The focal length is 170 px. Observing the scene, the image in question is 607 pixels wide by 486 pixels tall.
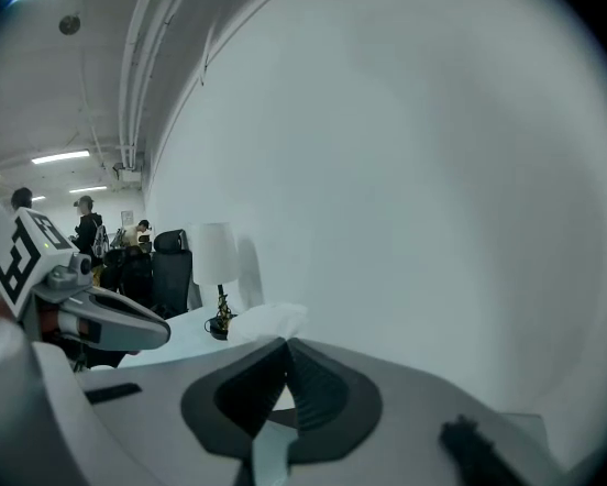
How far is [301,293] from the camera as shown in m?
0.425

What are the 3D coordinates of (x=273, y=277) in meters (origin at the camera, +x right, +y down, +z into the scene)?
(-0.091, 0.104, 0.486)

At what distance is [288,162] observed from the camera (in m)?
0.396

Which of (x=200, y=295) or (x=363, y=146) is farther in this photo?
(x=200, y=295)

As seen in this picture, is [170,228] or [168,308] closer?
[168,308]

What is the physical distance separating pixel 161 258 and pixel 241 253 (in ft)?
3.174

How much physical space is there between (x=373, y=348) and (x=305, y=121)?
1.766 ft

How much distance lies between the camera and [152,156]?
2.020m

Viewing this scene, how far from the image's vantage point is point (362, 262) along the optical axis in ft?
1.047

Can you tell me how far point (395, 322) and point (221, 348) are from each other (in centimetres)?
49.2

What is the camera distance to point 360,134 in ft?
0.933

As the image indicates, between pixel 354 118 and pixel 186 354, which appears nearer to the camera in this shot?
pixel 354 118

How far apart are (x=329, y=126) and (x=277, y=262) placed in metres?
0.361

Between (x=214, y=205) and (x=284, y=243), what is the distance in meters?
0.437

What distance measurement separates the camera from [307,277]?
1.335 feet

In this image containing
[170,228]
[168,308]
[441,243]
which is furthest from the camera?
[170,228]

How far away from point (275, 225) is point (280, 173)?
142 mm

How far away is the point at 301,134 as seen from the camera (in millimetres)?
361

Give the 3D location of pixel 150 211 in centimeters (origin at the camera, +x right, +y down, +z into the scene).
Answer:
(-312.8, -70.4, 260.4)

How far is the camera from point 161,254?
3.328 ft

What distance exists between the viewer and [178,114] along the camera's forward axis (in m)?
0.988

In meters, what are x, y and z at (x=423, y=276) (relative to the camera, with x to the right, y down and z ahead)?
(0.208, 0.054, 0.252)

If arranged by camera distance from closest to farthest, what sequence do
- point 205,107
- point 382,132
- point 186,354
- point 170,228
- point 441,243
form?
point 441,243
point 382,132
point 186,354
point 205,107
point 170,228
